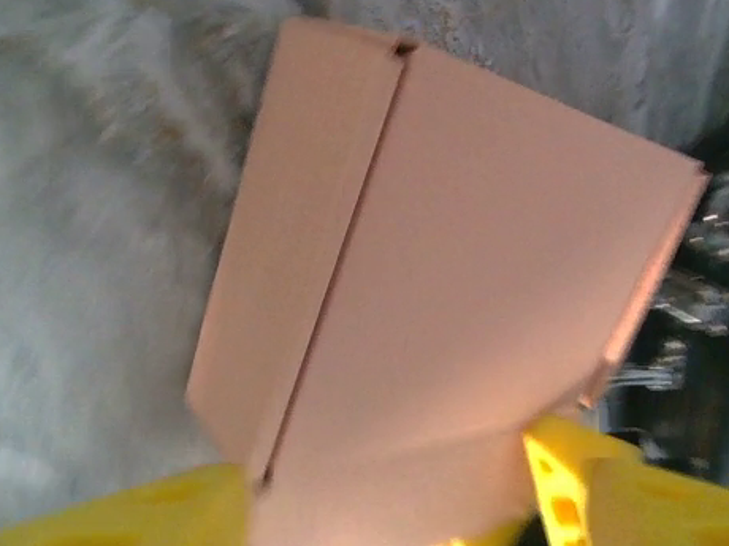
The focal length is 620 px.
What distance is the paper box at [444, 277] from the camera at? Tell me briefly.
Depth: 14.8 centimetres.

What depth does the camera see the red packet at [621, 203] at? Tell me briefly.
I can't tell, because I don't see any red packet.

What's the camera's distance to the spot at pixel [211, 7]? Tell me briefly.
It's 13.2 centimetres away.

